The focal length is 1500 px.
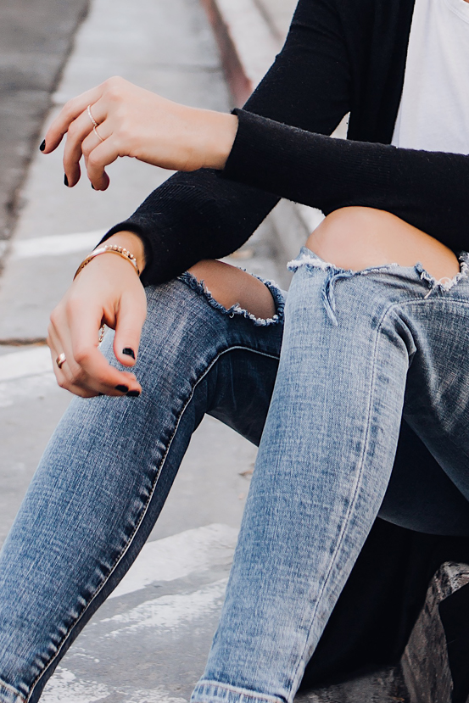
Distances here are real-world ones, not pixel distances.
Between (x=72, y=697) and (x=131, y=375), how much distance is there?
657mm

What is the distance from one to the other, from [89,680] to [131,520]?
51 centimetres

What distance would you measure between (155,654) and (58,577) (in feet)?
1.94

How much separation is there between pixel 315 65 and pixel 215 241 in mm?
398

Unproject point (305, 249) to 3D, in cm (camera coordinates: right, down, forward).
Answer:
(9, -13, 197)

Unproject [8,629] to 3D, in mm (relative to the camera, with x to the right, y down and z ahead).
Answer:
(-279, 342, 1857)

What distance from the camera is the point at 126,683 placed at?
2369 mm

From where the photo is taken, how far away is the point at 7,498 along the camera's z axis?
304 cm

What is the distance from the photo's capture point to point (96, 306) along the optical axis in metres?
1.95

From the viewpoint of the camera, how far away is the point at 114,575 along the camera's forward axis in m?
1.97

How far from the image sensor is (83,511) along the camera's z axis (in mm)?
1942

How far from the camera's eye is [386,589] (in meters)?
2.20

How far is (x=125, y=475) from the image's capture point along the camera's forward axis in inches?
77.7

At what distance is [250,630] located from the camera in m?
1.74

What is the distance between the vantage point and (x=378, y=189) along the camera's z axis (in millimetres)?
1965

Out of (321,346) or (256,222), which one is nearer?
(321,346)

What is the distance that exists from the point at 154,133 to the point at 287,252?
273 centimetres

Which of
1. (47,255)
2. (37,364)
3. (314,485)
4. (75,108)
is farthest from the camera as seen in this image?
(47,255)

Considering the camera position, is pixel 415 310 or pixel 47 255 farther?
pixel 47 255

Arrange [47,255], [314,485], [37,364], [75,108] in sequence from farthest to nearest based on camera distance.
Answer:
[47,255] > [37,364] > [75,108] > [314,485]

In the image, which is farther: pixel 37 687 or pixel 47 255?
pixel 47 255

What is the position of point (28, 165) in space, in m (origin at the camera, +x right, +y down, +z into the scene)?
(-0.81, -0.73, 5.88)

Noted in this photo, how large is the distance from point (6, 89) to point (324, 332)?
580 cm
